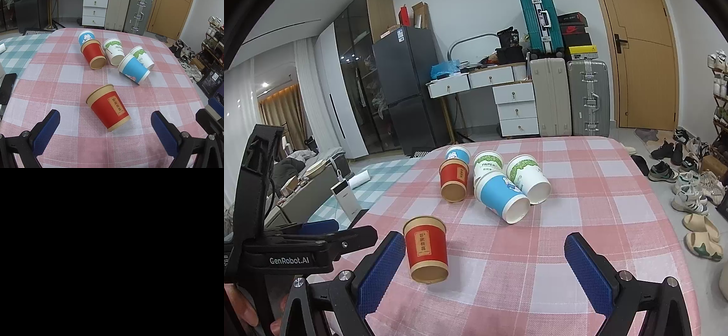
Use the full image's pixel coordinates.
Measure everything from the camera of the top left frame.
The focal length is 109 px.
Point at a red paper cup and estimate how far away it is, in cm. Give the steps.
Position in the image: (110, 108)
Opposite edges: (96, 89), (120, 125)
Span in pixels = sqrt((120 - 96)**2 + (125 - 89)**2) = 43 px
Real span ~ 8.5 cm
Distance = focal length * real span / span in pixels = 109 * 8.5 / 43 = 21.5 cm
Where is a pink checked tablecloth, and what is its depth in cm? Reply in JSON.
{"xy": [65, 81], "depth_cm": 30.7}
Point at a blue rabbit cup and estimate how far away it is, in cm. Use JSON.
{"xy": [86, 36], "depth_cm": 38.8}
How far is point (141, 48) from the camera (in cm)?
36.9
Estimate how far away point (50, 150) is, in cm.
17.3
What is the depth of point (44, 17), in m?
1.441
